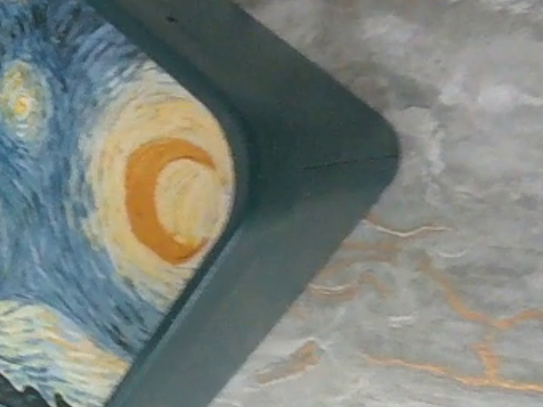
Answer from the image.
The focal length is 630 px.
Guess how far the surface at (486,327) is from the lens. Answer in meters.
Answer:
0.152
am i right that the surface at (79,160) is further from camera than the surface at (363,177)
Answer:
no
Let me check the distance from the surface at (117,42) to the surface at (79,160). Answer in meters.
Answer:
0.022
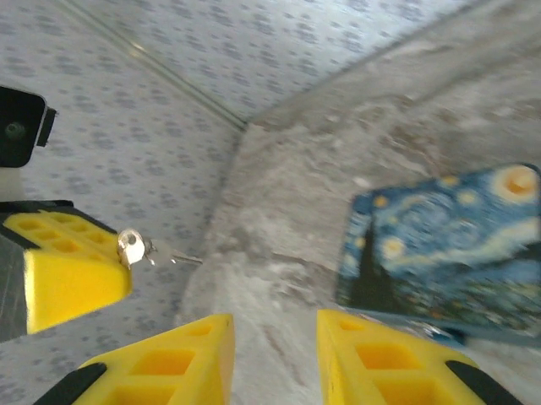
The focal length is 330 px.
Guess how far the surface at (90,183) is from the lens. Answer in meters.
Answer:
0.727
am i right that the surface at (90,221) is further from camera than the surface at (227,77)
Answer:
no
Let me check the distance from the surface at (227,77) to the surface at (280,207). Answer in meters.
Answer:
0.396
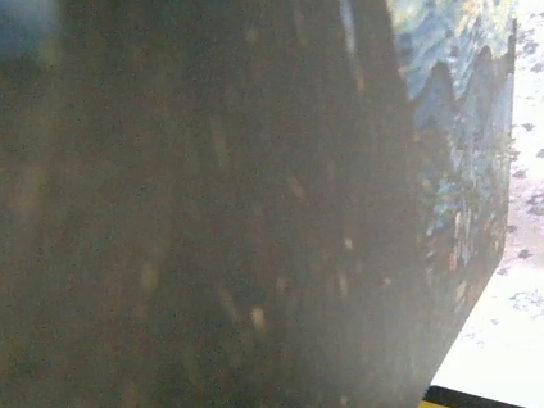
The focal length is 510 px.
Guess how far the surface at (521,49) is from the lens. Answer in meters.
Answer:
0.566
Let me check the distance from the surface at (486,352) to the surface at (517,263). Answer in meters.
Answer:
0.118
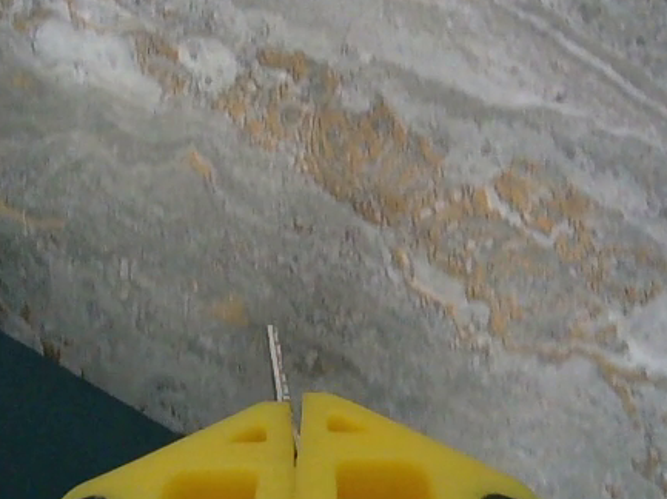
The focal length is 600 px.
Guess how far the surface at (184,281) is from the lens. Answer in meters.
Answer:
0.155
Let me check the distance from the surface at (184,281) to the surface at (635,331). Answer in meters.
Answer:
0.115
